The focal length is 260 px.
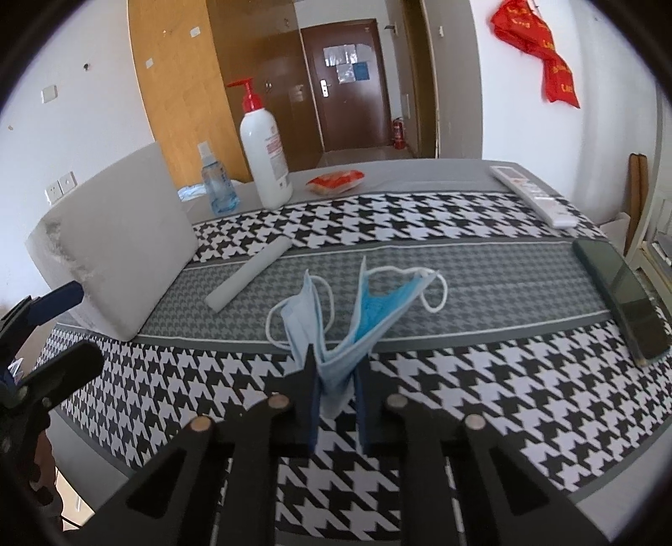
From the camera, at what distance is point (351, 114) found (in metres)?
3.063

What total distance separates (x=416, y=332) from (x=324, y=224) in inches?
7.07

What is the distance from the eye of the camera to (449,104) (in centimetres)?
125.2

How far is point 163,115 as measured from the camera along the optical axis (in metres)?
1.028

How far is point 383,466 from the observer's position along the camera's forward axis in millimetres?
108

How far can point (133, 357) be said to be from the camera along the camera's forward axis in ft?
0.618

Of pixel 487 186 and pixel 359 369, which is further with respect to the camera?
pixel 487 186

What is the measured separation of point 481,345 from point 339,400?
10.1 cm

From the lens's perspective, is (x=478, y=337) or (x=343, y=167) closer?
(x=478, y=337)

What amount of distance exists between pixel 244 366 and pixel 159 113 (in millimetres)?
1716

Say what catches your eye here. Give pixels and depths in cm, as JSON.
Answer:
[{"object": "face mask", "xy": [340, 363], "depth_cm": 10.1}, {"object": "table", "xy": [462, 378], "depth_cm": 13.6}]

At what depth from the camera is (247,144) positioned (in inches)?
11.33

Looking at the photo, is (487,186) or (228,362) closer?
(228,362)

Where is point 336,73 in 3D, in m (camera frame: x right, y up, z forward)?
(0.004, 2.911, 2.633)

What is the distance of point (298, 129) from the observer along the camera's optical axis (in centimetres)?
227.0

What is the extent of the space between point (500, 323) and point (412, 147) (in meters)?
3.222

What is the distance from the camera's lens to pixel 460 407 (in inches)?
4.86

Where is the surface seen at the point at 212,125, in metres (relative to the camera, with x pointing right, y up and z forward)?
(-0.692, 0.897, 1.114)
